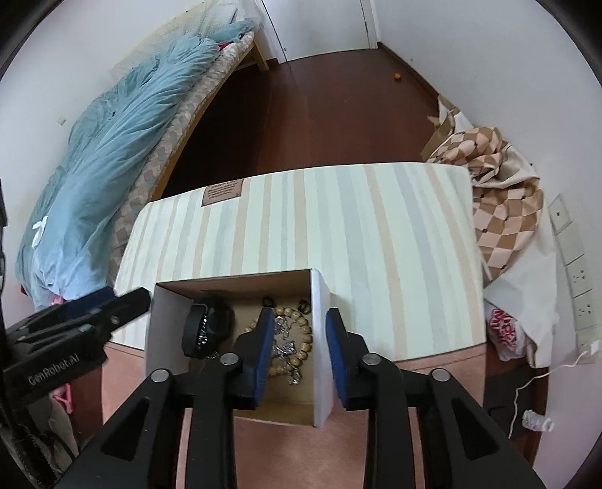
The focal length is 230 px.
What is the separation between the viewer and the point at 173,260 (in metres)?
0.317

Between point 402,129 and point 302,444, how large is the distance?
1.167 m

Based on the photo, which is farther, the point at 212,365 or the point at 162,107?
the point at 162,107

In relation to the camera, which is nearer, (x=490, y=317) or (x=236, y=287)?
(x=236, y=287)

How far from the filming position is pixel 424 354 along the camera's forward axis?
0.186 meters

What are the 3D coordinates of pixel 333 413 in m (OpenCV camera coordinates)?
(0.034, 0.153, 0.185)

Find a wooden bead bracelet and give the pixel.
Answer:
(301, 339)

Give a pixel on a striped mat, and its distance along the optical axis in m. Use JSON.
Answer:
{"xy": [376, 245], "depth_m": 0.244}

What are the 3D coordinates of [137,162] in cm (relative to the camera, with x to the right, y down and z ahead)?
(-40.4, -23.3, 44.1)

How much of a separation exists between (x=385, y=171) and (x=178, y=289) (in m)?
0.292

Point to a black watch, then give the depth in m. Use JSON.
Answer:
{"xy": [196, 331], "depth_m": 0.200}

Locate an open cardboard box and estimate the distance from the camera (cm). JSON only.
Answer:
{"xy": [166, 331], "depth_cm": 21.7}

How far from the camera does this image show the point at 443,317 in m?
0.194

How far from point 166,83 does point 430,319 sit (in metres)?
0.933

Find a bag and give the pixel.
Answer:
[504, 331]

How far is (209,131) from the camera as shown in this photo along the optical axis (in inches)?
51.32

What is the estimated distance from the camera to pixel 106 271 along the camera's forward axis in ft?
1.195

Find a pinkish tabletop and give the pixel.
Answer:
(335, 454)

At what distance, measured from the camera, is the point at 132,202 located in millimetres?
458

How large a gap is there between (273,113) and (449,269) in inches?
52.91

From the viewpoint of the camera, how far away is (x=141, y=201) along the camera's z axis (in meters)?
0.477

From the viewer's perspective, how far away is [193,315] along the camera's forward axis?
0.212 meters

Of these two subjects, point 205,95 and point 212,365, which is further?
point 205,95
